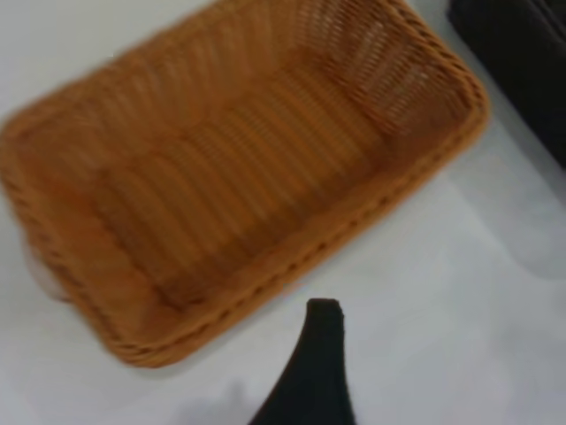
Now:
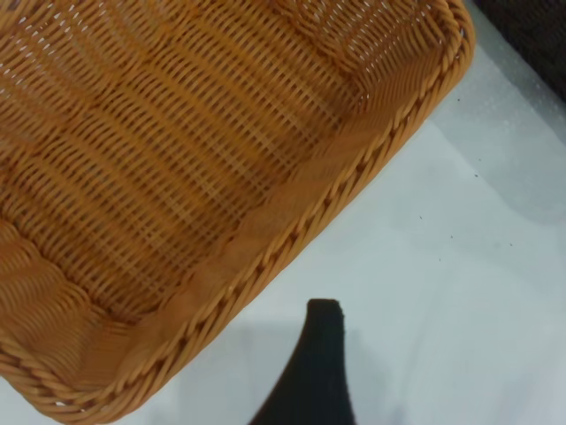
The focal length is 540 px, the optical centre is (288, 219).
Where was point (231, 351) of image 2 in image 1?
[263, 338]
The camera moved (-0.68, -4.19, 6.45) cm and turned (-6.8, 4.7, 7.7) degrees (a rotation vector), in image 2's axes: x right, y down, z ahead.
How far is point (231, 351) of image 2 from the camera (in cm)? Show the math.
Same point in image 1: (263, 338)
Lens distortion: small
Without the rotation = (263, 338) rotated by (6.8, -4.7, -7.7) degrees = (231, 278)
Disparity in y = 278 - 351 = -73 px
Pixels from centre = 278 - 219 = 59 px
Depth = (focal length × move down - pixels from centre × move ahead) / disparity = (540 × (-4.19) - 59 × 6.45) / (-73) = (-2262.6 - 380.55) / (-73) = -2643.15 / (-73) = 36.2 cm
